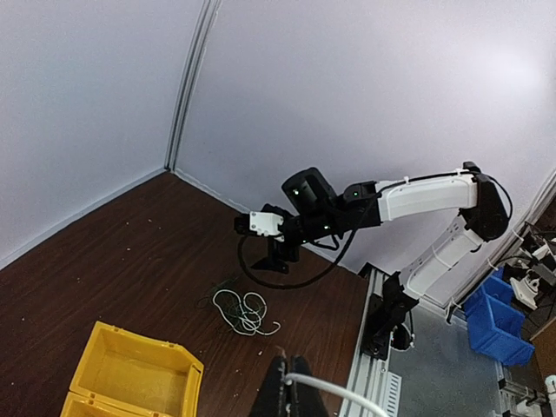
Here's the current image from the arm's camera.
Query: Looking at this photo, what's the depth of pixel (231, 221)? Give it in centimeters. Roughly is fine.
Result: About 80 cm
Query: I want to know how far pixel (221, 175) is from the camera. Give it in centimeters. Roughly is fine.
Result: About 89 cm
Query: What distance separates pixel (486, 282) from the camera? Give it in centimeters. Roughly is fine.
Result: About 86 cm
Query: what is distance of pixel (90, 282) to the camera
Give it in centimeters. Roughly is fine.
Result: About 48 cm
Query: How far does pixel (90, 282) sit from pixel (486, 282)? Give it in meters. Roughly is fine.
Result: About 1.17 m
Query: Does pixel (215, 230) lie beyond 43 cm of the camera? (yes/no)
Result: Yes
